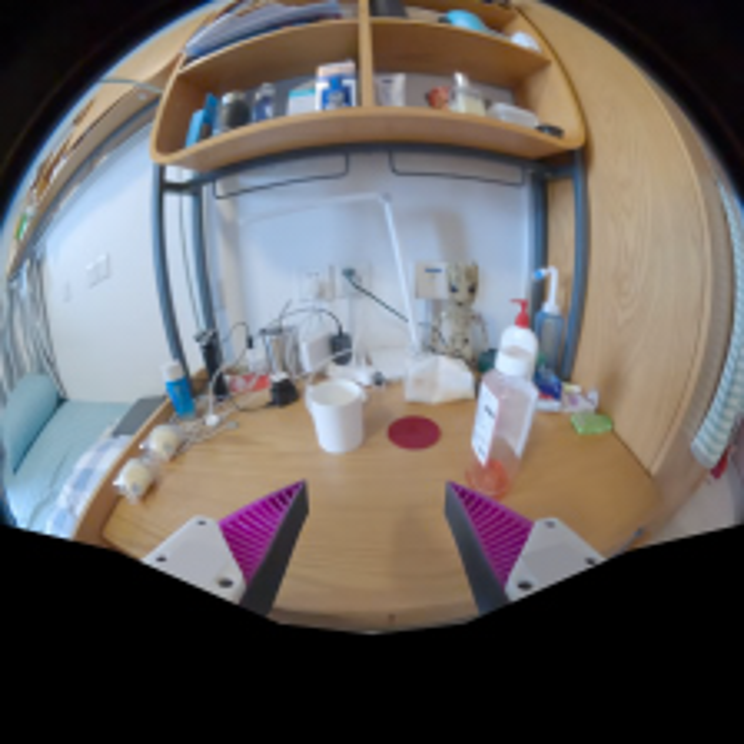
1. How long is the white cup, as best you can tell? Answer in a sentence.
The longest side of the white cup is approximately 4.4 in.
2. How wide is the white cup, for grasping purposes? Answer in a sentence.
In reality, the white cup is 2.8 in wide.
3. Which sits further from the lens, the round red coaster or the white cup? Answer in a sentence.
Of the white cup and the round red coaster, the one with the larger depth is the round red coaster.
